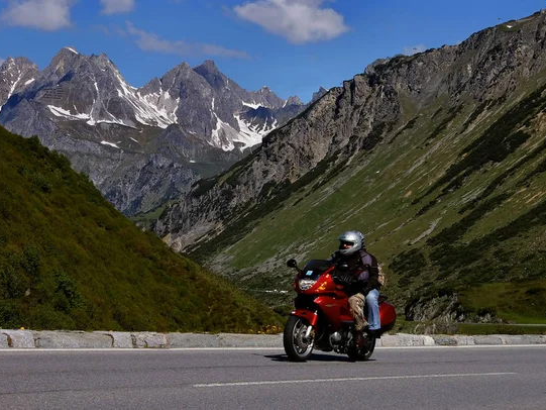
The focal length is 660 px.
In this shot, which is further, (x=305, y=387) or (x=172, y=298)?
(x=172, y=298)

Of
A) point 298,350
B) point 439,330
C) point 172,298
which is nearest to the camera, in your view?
point 298,350

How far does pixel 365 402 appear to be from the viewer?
9.35 meters

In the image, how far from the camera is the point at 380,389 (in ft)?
34.6

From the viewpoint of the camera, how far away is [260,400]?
8788 millimetres

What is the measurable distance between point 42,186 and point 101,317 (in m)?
9.31

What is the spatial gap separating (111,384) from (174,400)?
1.31 meters

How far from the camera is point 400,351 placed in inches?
690

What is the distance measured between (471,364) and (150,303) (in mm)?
15383

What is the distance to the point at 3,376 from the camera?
9.16m

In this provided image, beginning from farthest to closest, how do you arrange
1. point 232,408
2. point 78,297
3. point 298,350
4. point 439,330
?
1. point 439,330
2. point 78,297
3. point 298,350
4. point 232,408

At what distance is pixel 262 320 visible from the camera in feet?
103

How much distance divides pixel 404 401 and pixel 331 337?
3.70 meters

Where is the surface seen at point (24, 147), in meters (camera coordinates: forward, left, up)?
(33.00, 12.55, 2.88)

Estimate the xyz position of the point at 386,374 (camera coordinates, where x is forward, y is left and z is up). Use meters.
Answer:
(12.37, -2.13, -3.19)

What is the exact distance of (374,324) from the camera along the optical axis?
46.4 ft

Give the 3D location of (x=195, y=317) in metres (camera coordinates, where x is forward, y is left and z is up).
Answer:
(28.50, 3.38, -4.90)

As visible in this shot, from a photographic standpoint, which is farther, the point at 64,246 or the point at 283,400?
the point at 64,246

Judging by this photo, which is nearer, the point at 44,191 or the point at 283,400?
the point at 283,400

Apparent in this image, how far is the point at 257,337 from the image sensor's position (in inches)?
683

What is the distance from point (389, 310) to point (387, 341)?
534 cm

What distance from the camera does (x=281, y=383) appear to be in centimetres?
1026

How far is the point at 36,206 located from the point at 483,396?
20.6 m
